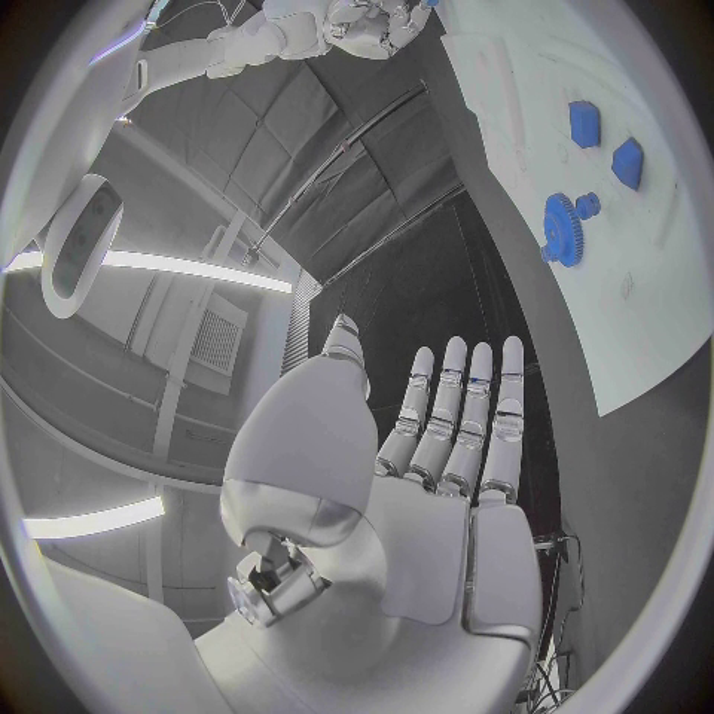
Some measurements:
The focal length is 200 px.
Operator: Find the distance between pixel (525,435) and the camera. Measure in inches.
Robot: About 19.6 in.
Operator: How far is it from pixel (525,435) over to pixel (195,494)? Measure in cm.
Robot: About 231.3 cm.
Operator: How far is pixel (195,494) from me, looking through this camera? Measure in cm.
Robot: About 132.6 cm.
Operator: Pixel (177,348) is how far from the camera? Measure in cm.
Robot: About 130.2 cm.
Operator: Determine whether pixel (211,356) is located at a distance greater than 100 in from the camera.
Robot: No.
